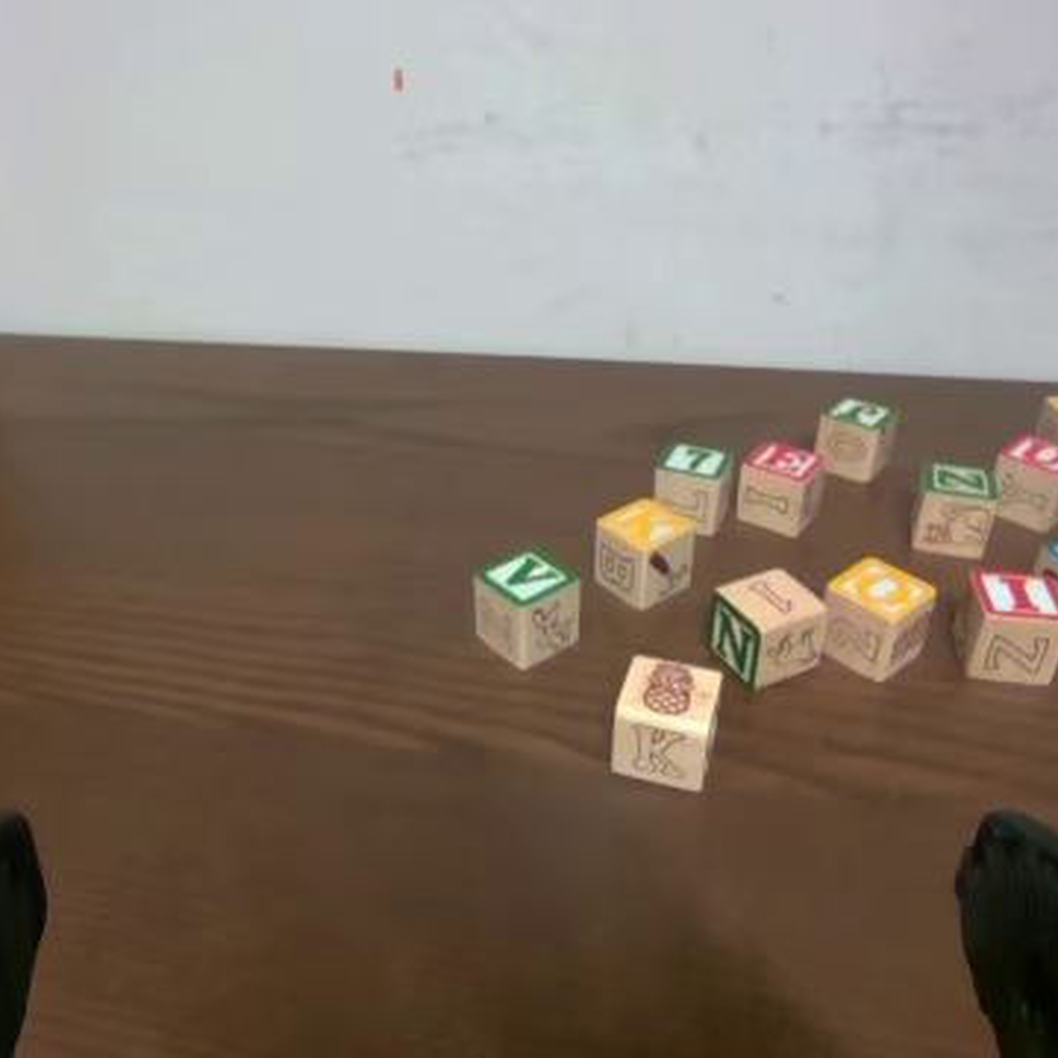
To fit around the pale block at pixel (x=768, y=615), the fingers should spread 1.7 in.
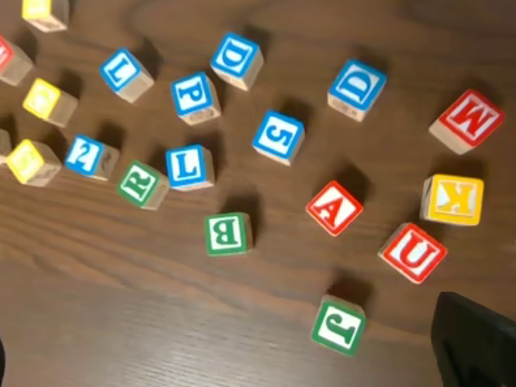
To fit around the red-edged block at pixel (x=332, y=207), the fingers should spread 1.2 in.
